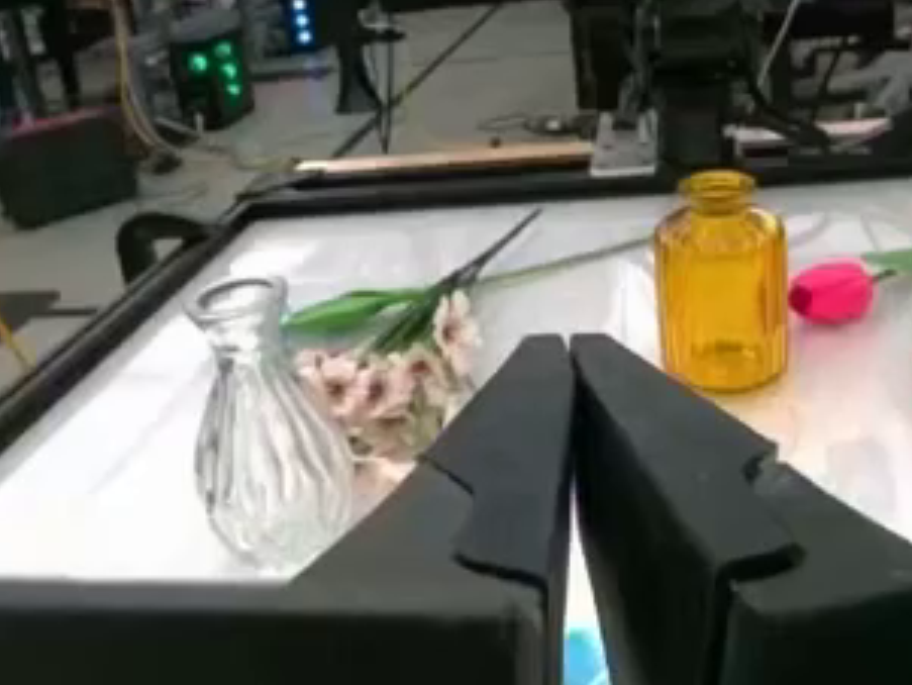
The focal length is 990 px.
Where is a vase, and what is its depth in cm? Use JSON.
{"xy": [274, 459], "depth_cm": 35.4}
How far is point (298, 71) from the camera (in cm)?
589.4
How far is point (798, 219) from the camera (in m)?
0.67
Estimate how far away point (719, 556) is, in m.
0.06
